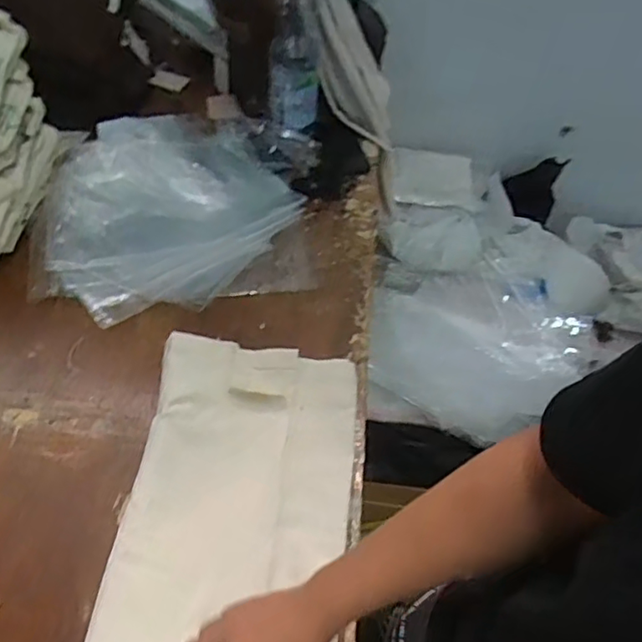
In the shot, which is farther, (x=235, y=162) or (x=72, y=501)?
(x=235, y=162)

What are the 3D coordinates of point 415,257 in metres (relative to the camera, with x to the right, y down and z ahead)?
(0.216, -0.140, 1.497)

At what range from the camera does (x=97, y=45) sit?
1130 mm

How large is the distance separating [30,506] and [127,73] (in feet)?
2.808

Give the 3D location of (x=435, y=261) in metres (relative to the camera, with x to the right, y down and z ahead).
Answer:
(0.264, -0.131, 1.495)

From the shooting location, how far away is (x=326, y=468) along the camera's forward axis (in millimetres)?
709

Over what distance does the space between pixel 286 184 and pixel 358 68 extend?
0.283 metres

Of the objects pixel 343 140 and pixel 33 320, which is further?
pixel 343 140

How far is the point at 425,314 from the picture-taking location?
4.571ft

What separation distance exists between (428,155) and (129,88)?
88.8 centimetres

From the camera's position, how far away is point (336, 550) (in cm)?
64.5

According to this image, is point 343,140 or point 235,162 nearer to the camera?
point 235,162

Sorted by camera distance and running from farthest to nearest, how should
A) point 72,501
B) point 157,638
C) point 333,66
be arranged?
point 333,66 → point 72,501 → point 157,638

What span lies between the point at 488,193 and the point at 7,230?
1200 mm

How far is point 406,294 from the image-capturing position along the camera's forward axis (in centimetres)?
148.3

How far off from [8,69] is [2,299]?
12.38 inches

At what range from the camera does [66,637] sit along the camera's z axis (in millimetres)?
551

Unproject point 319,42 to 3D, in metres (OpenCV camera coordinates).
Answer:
(-0.009, -0.463, 1.100)

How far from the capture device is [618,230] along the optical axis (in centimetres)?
185.2

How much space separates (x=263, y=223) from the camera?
0.986 metres

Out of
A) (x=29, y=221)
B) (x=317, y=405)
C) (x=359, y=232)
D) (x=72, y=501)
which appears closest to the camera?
(x=72, y=501)

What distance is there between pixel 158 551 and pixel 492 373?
90.6 centimetres

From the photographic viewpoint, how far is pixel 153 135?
1.058 m
